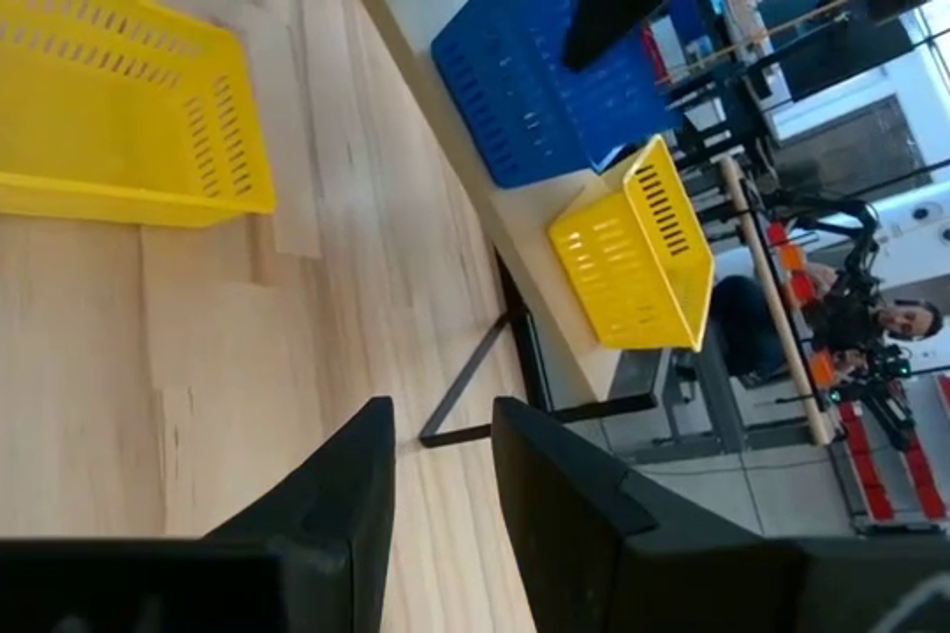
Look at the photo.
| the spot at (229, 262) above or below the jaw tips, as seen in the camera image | above |
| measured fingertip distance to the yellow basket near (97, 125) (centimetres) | 29.8 |
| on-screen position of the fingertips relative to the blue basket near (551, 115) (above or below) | below |
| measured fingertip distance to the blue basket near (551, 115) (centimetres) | 21.9 |
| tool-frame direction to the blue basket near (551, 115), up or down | up |
